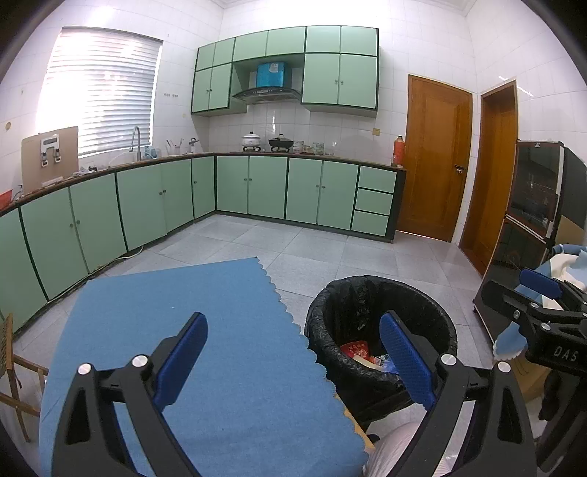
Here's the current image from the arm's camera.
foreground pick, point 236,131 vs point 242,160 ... point 242,160
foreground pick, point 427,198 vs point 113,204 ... point 113,204
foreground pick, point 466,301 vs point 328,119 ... point 466,301
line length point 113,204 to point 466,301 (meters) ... 2.80
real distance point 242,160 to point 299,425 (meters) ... 2.49
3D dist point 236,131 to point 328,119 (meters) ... 1.25
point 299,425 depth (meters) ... 0.24
